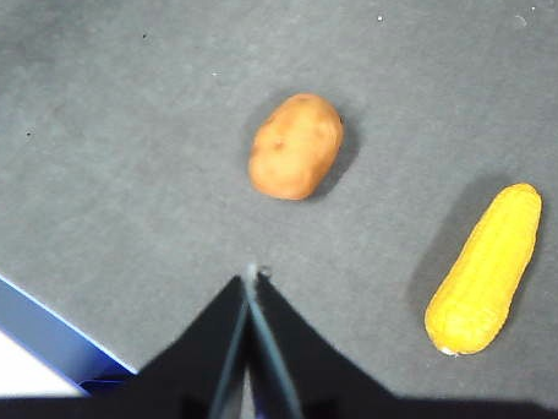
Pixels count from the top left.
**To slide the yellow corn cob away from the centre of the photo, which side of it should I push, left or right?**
left

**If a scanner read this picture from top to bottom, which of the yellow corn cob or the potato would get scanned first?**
the potato

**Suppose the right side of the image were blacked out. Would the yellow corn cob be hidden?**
yes

